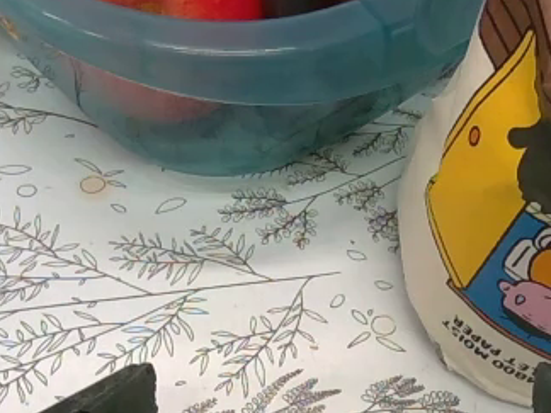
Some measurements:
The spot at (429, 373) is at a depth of 21.1 centimeters.
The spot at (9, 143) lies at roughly 26.2 centimeters from the camera.
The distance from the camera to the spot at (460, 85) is 16.6 centimeters.
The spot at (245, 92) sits 17.9 centimeters from the camera.
